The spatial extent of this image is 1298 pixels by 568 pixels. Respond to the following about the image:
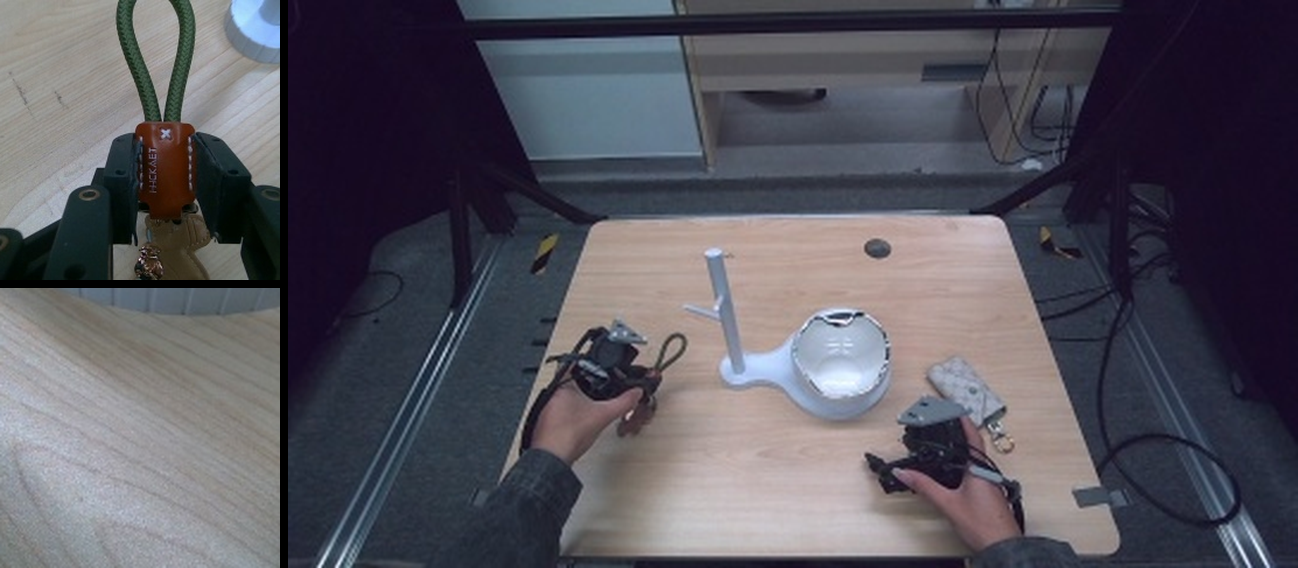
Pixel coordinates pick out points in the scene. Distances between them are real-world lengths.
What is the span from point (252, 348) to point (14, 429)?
68 mm

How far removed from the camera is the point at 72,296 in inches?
4.84

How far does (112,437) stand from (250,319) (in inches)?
2.14

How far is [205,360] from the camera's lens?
4.56 inches

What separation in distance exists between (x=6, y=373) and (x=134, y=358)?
3.5 cm

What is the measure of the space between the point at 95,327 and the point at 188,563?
0.067m

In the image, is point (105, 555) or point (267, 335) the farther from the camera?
point (267, 335)

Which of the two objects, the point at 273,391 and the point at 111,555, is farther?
the point at 273,391

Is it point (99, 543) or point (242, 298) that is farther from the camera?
point (242, 298)

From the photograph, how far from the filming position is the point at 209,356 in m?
0.116

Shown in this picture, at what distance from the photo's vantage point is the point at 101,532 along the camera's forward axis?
94mm

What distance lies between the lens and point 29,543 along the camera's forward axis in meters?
0.092

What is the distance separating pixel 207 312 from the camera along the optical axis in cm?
12.1

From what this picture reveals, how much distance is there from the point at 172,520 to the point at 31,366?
55mm

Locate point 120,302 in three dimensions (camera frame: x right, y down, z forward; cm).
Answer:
(-0.6, -3.6, 12.0)

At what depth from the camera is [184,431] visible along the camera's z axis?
0.348ft

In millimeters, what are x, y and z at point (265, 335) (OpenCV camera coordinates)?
(35, -26, 121)

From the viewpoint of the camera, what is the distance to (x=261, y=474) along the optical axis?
103 mm

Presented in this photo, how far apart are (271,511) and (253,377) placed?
3.6 cm

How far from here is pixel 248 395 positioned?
11.2cm

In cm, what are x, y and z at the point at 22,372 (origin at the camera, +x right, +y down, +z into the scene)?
(-3.2, -1.5, 11.1)
